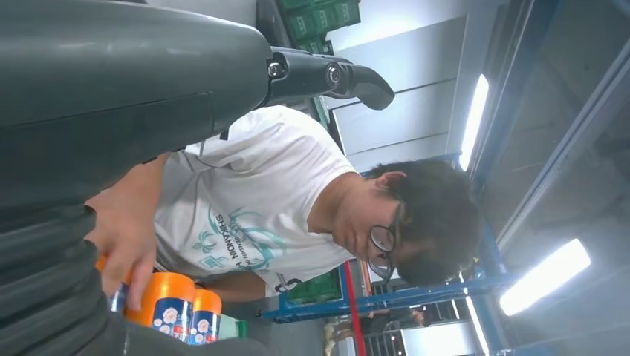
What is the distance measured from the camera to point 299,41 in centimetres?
243.2

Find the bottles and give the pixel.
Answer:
(174, 308)
